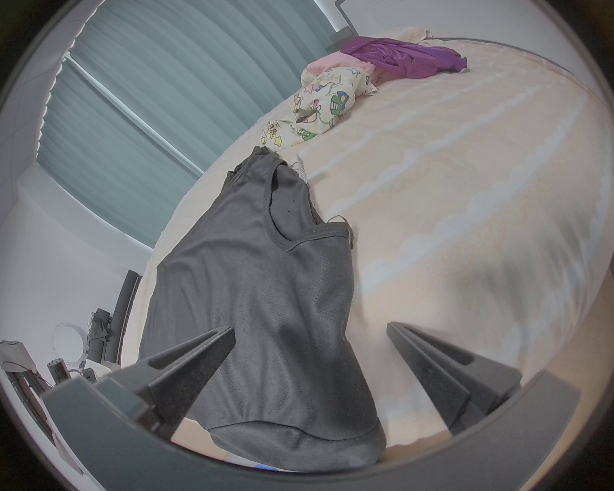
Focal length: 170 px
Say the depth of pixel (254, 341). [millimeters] Maybe 121 mm.
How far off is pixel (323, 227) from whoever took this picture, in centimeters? It's about 13 cm away.
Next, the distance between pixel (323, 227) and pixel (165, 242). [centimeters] Roughly 96 cm in a straight line.
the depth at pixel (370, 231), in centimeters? It's roughly 12 cm from the lens.
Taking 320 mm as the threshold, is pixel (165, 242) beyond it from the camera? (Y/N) Y
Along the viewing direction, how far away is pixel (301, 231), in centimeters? Somewhere near 15 cm.
